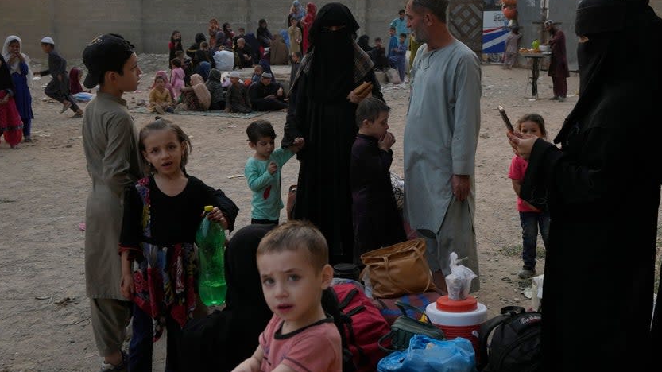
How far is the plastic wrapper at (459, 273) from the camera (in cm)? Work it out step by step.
Edge pixels: (457, 255), (449, 298)
Physical span ≈ 21.7 cm
Apparent span = √((457 - 449)² + (298 - 255)²) = 44 px
Focal length ≈ 720 px
Depth = focal length · physical span / apparent span = 720 · 21.7 / 44 = 355.1 cm
